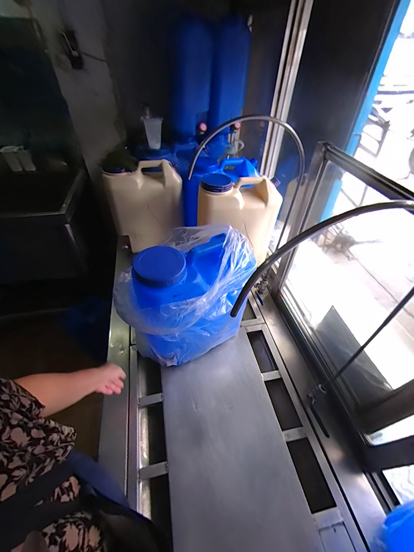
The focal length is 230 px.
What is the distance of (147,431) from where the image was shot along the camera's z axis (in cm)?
70.8

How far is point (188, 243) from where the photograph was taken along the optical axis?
69.0 cm

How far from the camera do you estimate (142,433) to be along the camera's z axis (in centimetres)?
69.9

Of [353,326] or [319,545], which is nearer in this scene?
[319,545]

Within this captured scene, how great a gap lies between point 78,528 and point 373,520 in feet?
2.403

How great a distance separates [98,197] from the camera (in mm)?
1150

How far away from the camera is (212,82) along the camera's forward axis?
1.114 metres

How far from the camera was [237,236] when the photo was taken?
59.7 centimetres

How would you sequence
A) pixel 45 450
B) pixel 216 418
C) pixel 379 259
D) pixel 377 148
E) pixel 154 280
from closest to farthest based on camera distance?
pixel 45 450
pixel 154 280
pixel 216 418
pixel 377 148
pixel 379 259

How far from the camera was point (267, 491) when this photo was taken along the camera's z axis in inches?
22.99

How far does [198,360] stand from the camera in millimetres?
822

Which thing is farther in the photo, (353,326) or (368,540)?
(353,326)

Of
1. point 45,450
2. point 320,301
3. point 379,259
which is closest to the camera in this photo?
point 45,450

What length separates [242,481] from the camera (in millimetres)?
597

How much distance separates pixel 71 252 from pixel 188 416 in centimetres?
99.1

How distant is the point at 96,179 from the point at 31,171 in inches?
22.86

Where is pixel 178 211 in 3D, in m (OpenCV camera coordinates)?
(-0.134, -0.310, 1.119)

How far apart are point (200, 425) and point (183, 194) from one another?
912 mm

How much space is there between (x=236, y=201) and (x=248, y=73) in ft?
2.543

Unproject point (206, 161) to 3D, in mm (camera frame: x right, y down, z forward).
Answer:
(-1, -491, 1002)

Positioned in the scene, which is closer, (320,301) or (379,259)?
(320,301)

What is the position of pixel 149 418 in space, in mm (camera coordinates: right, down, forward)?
(-180, 446, 733)

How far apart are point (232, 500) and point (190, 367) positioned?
0.350 metres
